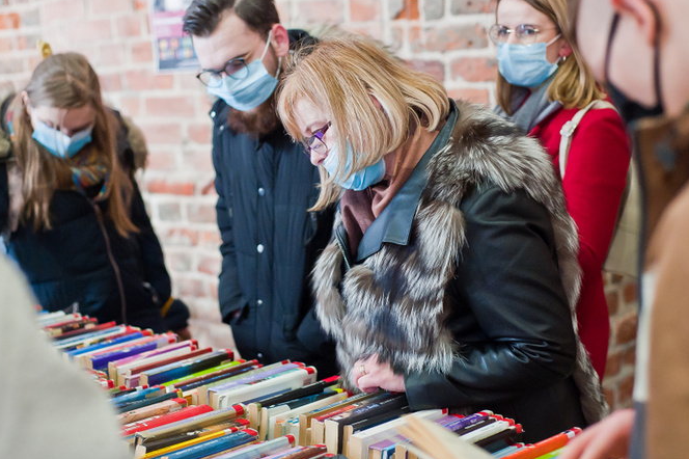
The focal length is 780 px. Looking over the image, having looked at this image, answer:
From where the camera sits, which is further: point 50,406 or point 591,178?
point 591,178

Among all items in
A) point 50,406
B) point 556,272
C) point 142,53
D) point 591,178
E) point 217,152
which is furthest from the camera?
point 142,53

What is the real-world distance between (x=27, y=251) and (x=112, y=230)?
297 millimetres

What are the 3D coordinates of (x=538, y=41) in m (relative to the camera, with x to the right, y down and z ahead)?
(0.58, -0.56, 2.34)

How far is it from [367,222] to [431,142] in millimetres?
246

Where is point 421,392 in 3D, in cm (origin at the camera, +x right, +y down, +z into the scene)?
(15, 33, 157)

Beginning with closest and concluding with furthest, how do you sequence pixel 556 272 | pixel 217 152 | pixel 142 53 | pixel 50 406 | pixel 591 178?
pixel 50 406
pixel 556 272
pixel 591 178
pixel 217 152
pixel 142 53

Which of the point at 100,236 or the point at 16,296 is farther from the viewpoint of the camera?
the point at 100,236

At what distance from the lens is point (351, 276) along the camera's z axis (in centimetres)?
177

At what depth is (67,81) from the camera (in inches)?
96.4

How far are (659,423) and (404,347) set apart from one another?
37.8 inches

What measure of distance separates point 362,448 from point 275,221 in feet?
3.53

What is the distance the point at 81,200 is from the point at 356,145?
50.1 inches

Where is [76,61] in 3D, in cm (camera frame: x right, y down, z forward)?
(-88, -55, 252)

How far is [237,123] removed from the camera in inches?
94.4

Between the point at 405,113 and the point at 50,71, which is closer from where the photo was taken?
the point at 405,113

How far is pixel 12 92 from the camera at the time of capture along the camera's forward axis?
2.69 meters

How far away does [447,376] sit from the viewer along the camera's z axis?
5.16ft

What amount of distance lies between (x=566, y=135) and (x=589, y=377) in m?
0.75

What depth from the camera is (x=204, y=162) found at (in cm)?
346

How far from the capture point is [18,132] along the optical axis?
249cm

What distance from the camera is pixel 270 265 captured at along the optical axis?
237cm

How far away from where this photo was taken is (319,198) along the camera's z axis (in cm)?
210
